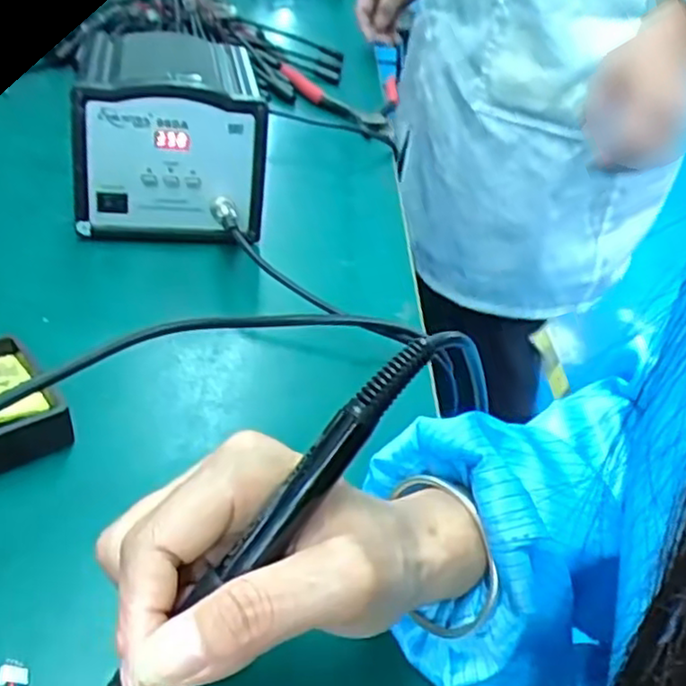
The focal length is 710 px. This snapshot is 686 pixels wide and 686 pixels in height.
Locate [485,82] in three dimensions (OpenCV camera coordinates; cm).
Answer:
(15.9, -29.2, 79.5)

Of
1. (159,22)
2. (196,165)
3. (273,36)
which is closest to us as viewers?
(196,165)

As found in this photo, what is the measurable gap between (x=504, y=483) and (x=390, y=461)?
0.198 ft

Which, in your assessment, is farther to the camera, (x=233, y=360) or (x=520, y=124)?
(x=520, y=124)

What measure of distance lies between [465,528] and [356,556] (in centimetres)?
7.6

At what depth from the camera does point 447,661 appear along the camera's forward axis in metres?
0.28

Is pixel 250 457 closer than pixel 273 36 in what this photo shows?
Yes

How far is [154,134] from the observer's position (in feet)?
1.60

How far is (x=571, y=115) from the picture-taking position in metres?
0.73

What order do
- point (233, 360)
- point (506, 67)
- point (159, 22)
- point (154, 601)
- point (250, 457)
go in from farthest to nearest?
point (159, 22), point (506, 67), point (233, 360), point (250, 457), point (154, 601)

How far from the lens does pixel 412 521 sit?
253mm

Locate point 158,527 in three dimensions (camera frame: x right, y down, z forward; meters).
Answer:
(-0.054, 0.054, 0.208)

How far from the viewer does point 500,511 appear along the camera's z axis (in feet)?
0.83

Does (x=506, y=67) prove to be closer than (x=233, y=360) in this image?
No

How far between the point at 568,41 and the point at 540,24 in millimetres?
33

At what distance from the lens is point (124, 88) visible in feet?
1.56

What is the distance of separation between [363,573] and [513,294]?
709 millimetres

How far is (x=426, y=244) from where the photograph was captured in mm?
852

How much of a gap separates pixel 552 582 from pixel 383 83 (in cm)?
73.1

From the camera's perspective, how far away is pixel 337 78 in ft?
2.94

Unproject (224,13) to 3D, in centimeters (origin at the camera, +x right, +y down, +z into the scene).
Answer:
(-15.0, -42.0, 90.4)

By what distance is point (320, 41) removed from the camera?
37.90 inches

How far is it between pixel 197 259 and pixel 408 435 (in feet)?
0.95
